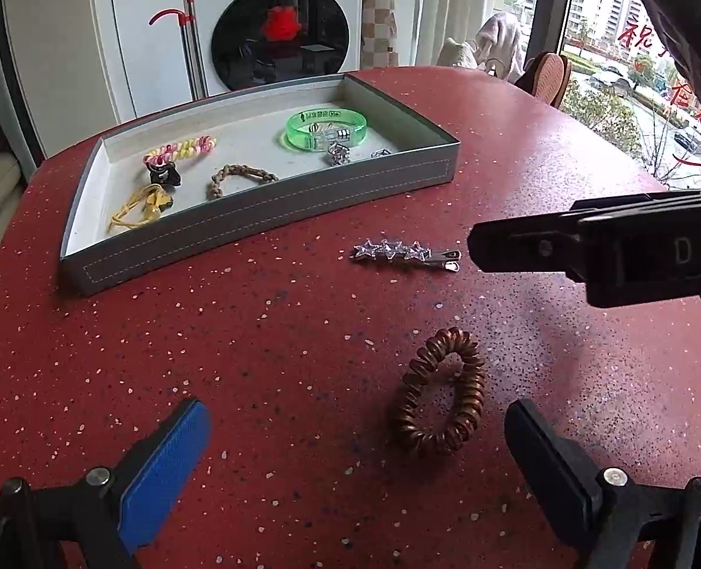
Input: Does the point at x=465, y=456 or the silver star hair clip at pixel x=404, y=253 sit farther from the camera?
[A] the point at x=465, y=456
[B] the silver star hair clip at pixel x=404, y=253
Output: [B] the silver star hair clip at pixel x=404, y=253
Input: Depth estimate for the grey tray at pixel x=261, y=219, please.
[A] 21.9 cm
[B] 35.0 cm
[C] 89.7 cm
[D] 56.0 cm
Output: [A] 21.9 cm
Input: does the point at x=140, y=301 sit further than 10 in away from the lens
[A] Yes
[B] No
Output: [B] No
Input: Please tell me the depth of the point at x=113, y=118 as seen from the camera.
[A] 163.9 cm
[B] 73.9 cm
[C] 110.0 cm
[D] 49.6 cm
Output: [B] 73.9 cm
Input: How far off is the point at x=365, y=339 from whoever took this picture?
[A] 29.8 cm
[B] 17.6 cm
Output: [B] 17.6 cm
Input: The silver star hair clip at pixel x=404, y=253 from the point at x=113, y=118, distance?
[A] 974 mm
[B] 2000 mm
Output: [A] 974 mm
